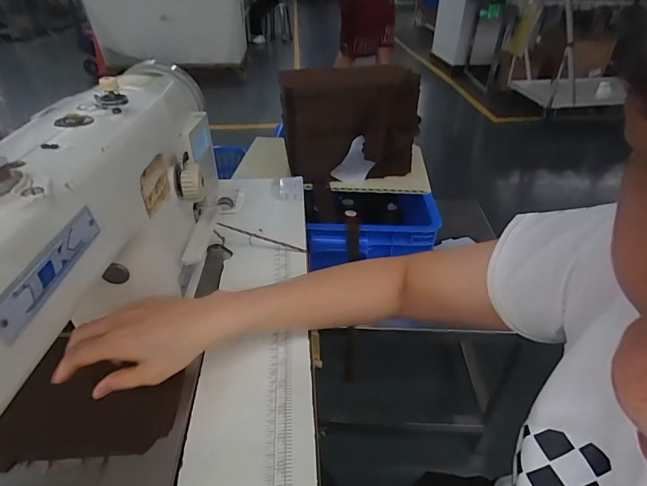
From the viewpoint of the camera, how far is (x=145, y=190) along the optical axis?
34.9 cm

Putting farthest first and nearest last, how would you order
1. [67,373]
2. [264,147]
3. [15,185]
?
[264,147] → [67,373] → [15,185]

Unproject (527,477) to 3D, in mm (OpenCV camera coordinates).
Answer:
(127, 146, 243)

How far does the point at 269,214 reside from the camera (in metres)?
0.64

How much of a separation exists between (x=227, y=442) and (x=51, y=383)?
0.16 m

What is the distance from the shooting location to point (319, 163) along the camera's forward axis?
790 mm

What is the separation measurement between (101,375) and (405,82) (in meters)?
0.64

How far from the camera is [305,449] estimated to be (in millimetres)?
328

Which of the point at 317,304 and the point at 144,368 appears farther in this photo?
the point at 317,304

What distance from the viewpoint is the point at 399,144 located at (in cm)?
75.5

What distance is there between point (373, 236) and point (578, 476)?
486 mm

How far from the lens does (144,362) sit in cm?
33.2

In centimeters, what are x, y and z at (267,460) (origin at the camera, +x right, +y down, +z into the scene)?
(-4.6, 17.8, 32.0)

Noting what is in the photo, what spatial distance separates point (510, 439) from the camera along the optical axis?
2.837 ft

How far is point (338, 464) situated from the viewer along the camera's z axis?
1017mm

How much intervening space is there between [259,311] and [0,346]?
0.20 meters

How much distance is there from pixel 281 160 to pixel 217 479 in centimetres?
64.2

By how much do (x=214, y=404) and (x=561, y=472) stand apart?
0.27 meters

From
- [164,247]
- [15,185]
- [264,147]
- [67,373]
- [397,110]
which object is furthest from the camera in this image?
[264,147]

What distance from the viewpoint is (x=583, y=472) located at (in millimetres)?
228

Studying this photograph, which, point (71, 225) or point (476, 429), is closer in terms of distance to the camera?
point (71, 225)

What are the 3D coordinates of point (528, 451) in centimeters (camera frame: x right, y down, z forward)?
(12.8, 13.1, 24.4)

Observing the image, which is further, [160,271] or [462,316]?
[160,271]
